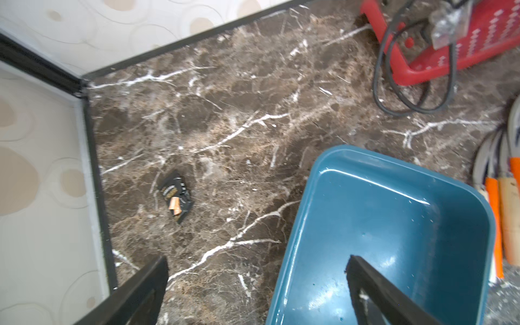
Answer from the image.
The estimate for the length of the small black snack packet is 7.5 cm.
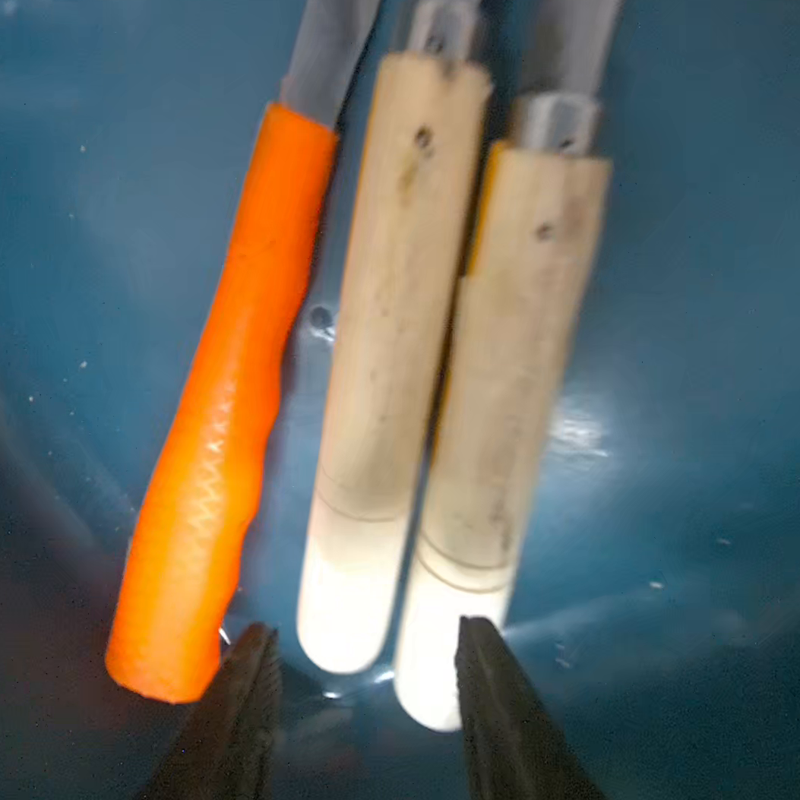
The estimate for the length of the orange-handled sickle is 14.2 cm.
